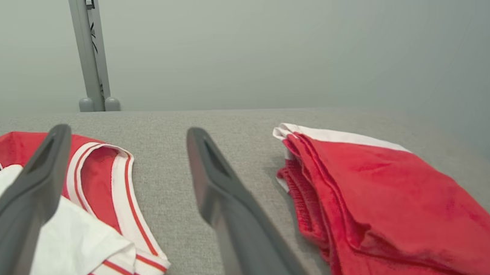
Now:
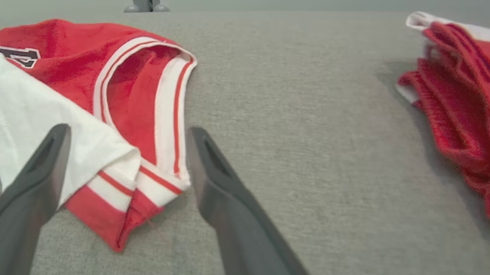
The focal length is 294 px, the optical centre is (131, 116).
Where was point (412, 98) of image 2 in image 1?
[287, 188]
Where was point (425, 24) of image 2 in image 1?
[284, 135]
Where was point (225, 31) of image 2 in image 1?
[155, 132]
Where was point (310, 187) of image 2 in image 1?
[210, 269]
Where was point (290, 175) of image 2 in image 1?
[196, 260]
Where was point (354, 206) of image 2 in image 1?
out of view
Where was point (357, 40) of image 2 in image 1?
[253, 138]
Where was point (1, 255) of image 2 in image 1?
on the gripper
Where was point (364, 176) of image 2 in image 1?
hidden
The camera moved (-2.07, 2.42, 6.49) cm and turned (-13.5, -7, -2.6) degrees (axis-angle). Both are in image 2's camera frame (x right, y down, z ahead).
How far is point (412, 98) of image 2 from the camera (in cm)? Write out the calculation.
Same point in image 1: (287, 188)
Lens distortion: too large to triangulate
Estimated depth ≈ 20.2 cm
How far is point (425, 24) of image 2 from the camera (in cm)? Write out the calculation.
Same point in image 1: (284, 135)
Lens distortion: too large to triangulate
Estimated depth ≈ 18.7 cm
